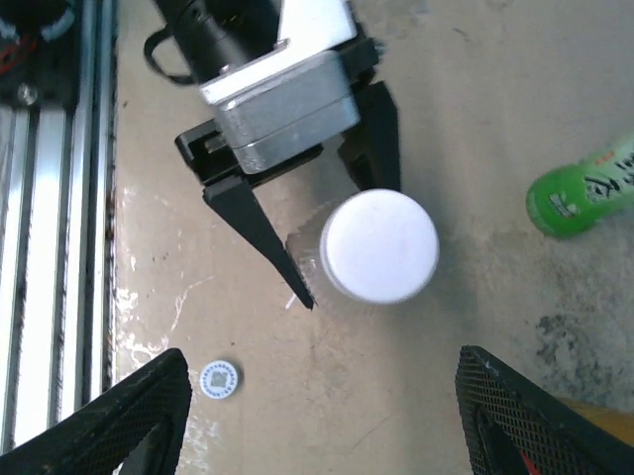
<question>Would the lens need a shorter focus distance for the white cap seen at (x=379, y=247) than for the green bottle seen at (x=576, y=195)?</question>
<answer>yes</answer>
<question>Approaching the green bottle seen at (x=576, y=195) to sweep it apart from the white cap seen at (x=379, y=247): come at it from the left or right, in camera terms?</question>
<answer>left</answer>
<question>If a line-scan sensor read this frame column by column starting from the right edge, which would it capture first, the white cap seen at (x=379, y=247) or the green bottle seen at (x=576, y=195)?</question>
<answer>the green bottle</answer>
